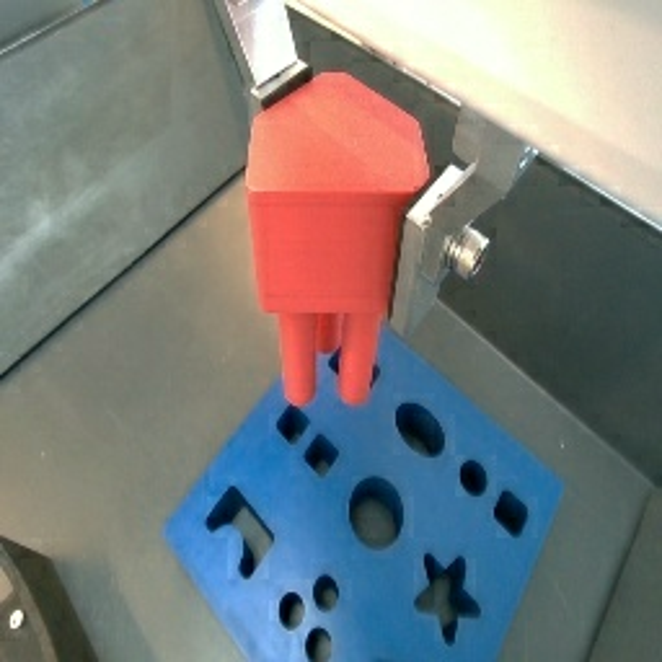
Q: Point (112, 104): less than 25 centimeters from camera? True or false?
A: False.
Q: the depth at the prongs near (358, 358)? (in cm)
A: 16.3 centimeters.
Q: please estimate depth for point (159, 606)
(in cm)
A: 34.0 centimeters.
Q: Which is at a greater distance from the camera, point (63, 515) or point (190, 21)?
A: Point (190, 21).
